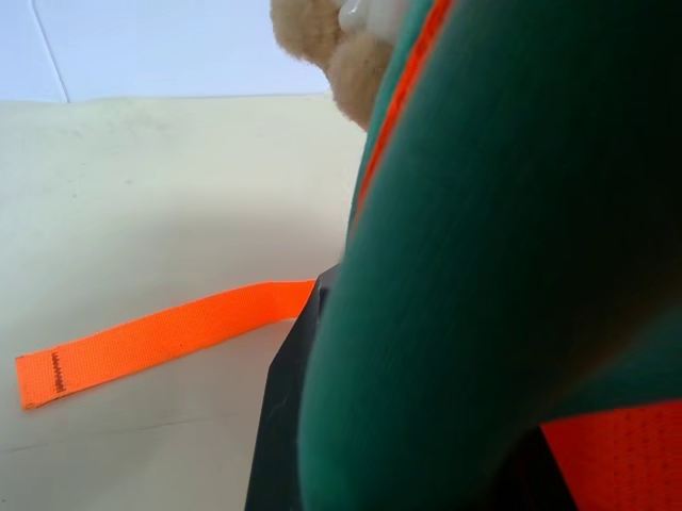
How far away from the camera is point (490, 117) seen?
0.053m

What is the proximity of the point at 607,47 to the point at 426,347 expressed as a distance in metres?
0.042

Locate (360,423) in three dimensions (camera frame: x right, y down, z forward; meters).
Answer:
(0.004, 0.024, 0.061)

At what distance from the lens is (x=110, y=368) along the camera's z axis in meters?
0.160

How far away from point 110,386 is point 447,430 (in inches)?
5.52

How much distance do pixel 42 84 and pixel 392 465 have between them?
441 millimetres

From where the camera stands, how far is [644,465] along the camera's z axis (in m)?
0.093

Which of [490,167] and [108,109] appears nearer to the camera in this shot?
[490,167]

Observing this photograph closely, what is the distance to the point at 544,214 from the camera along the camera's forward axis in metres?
0.053

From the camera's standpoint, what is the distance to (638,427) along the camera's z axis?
0.310 feet

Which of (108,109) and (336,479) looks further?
(108,109)

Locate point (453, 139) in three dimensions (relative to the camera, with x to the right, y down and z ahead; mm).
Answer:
(16, -15, 55)

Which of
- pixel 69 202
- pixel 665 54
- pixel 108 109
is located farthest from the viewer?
pixel 108 109

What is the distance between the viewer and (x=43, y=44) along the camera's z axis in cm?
34.6

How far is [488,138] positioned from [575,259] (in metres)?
0.019

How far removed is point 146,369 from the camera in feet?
0.530

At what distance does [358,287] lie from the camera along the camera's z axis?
65 mm

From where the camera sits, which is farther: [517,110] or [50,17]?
[50,17]

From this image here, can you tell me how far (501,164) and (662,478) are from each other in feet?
0.287

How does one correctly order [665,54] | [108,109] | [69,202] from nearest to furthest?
[665,54]
[69,202]
[108,109]

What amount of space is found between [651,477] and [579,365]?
0.057 metres

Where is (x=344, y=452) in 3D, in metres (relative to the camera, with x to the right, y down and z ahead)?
(0.002, 0.029, 0.062)

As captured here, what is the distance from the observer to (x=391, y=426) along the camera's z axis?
61 mm
